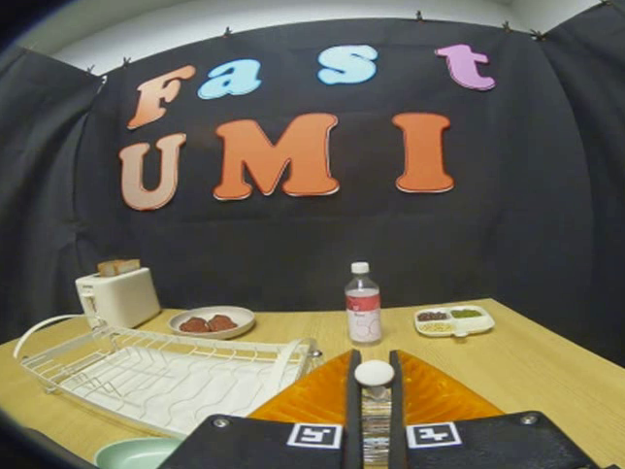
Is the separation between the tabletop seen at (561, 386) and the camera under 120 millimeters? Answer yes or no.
no

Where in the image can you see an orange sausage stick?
not visible

